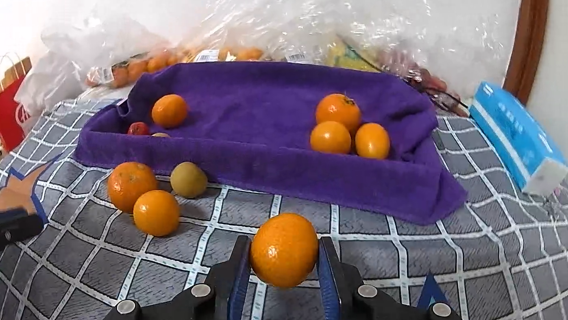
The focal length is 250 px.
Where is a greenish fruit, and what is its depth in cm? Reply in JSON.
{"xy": [189, 180], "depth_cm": 17.3}
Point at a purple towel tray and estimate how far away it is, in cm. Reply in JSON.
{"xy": [263, 163], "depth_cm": 17.8}
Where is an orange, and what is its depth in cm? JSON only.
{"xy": [170, 110], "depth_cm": 24.2}
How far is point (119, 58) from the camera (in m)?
0.330
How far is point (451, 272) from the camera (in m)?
0.127
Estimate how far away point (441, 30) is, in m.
0.355
